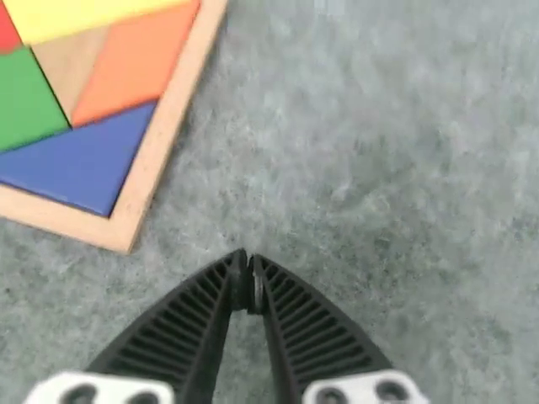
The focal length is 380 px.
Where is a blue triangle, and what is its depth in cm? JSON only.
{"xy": [77, 167], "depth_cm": 13.6}
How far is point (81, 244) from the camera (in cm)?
13.9
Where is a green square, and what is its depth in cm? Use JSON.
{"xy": [32, 115], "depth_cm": 13.5}
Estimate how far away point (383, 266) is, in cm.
16.5
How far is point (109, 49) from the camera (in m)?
0.146
